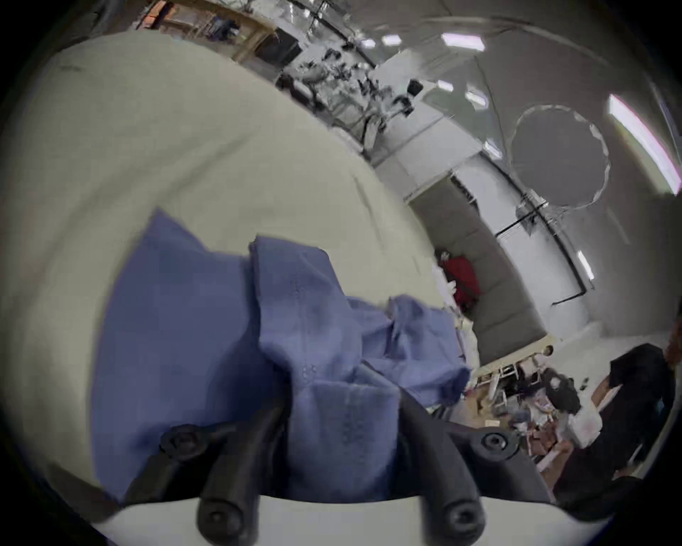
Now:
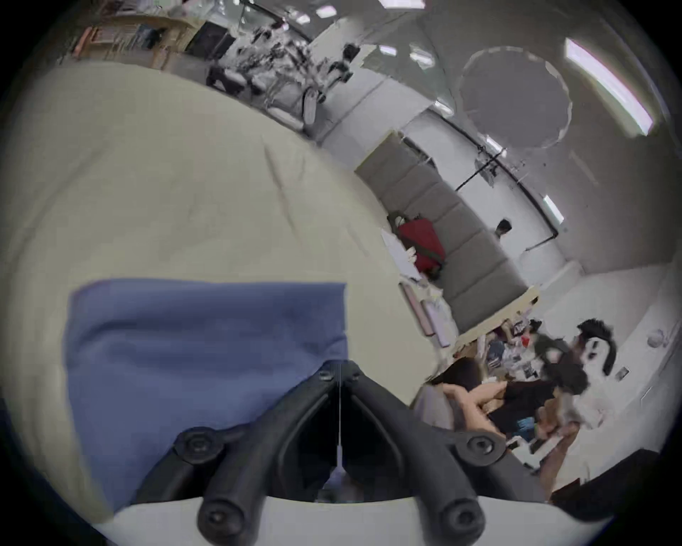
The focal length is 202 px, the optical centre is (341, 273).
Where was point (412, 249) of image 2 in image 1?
[453, 282]
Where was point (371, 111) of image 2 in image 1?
[426, 145]
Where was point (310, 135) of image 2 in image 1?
[368, 159]
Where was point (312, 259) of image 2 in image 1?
[394, 272]
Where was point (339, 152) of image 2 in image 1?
[393, 181]
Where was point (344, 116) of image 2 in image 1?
[400, 146]
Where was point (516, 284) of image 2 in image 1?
[537, 329]
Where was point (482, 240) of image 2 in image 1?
[513, 285]
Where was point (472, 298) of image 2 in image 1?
[496, 335]
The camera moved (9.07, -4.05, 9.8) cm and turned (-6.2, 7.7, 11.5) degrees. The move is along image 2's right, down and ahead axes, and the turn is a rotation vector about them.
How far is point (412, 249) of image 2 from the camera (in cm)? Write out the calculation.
Same point in image 1: (453, 282)
Lens distortion: too large to triangulate
Depth by eye ~ 73.8 cm
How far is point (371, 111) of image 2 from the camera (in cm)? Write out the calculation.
Same point in image 1: (426, 145)
Lens distortion: too large to triangulate
Depth by eye ~ 239.2 cm
